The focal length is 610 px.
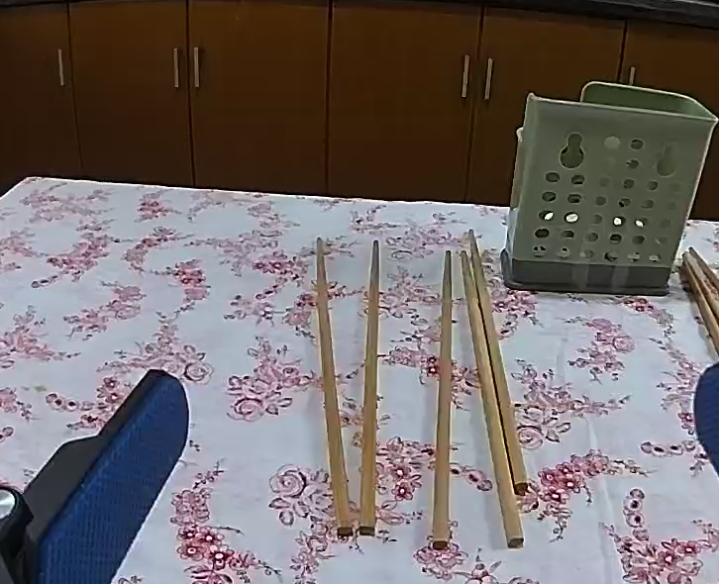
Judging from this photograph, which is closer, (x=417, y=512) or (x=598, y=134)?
(x=417, y=512)

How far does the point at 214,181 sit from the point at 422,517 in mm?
1529

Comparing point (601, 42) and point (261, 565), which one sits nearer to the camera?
point (261, 565)

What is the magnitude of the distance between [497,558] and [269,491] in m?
0.108

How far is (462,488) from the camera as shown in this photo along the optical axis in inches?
11.14

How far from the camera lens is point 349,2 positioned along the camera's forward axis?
4.549 ft

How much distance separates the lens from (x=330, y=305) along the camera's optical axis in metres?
0.417

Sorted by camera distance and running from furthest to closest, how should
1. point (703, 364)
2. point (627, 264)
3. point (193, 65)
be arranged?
1. point (193, 65)
2. point (627, 264)
3. point (703, 364)

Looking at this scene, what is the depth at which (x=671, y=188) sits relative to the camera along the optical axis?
1.256 ft

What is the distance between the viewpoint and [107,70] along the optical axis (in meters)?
1.521

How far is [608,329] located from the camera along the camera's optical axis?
1.284ft

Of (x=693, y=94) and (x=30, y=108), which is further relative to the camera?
(x=30, y=108)

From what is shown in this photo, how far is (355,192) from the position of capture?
1660 mm

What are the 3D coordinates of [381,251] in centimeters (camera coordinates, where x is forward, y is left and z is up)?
(47.7, -1.7, 3.1)

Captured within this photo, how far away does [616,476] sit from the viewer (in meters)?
0.282

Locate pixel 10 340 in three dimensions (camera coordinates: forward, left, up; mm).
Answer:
(357, 231, -40)

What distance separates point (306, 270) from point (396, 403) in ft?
0.505

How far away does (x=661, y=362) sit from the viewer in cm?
35.7

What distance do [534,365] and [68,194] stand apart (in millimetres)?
462

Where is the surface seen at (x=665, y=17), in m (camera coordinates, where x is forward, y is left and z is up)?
(1.319, -0.784, 0.698)

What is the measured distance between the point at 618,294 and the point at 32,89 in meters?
1.739

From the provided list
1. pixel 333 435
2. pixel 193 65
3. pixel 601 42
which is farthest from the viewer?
pixel 193 65

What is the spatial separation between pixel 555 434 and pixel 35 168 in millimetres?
1848
